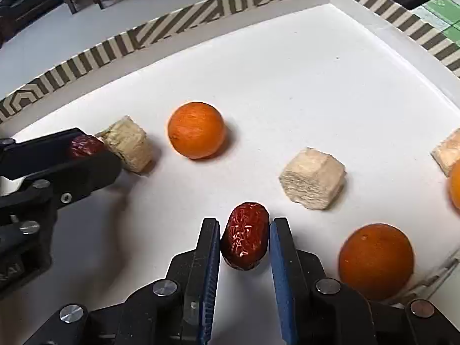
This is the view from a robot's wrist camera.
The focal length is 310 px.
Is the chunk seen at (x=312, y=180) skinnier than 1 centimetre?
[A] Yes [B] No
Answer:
[B]
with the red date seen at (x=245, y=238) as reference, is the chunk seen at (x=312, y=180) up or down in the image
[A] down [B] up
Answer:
[B]
